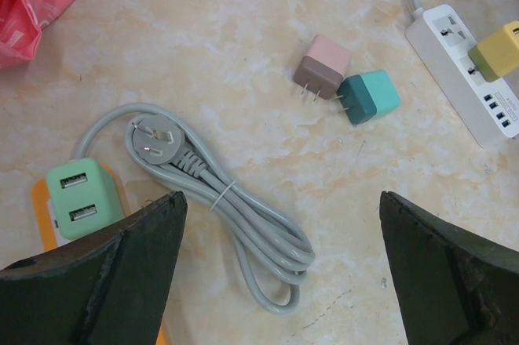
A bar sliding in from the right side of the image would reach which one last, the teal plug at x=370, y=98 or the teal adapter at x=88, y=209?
the teal adapter
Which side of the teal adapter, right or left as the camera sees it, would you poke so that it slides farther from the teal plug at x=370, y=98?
right
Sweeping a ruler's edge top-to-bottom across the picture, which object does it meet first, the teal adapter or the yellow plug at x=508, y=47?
the yellow plug
